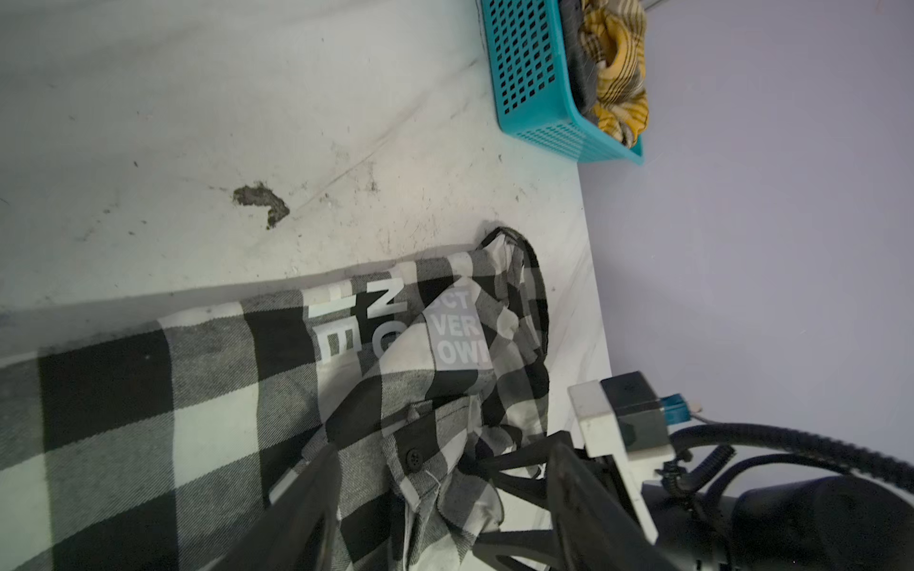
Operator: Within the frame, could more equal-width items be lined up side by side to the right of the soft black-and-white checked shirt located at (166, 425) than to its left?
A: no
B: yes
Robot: B
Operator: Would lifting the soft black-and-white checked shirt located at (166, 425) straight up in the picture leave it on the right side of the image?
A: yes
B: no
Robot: B
